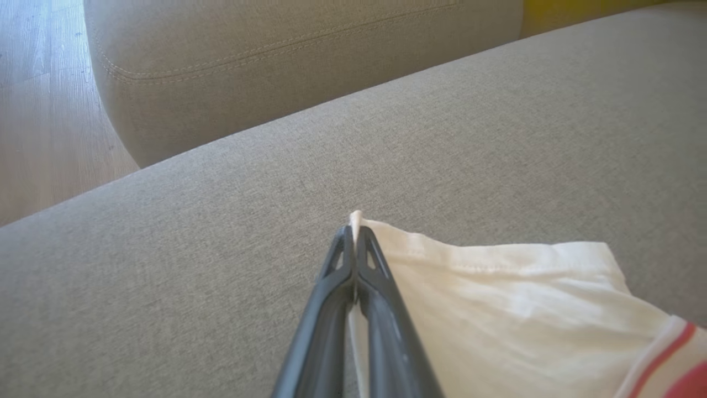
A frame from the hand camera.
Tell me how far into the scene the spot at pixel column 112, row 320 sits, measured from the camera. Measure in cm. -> The depth is 11.1 cm.
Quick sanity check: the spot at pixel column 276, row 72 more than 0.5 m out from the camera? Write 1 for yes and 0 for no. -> 0
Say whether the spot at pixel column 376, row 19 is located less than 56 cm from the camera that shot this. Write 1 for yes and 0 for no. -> 1
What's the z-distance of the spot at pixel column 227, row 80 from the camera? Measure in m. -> That's 0.258 m.
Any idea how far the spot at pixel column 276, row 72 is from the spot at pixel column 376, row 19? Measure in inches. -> Approximately 5.0 in.
